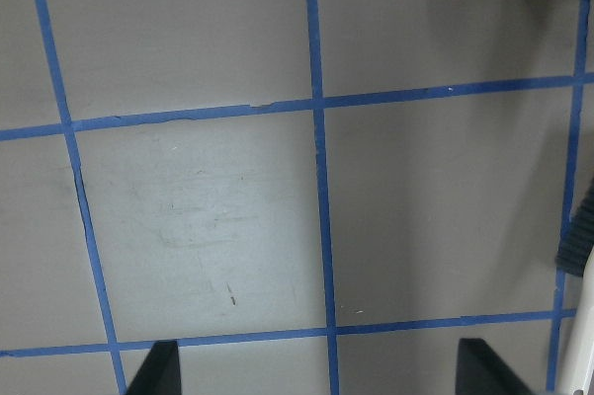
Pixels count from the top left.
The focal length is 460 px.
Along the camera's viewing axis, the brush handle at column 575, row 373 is 479 millimeters out.
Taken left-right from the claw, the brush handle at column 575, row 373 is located 284 millimeters right.
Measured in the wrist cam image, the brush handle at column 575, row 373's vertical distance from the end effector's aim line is 171 millimeters down.
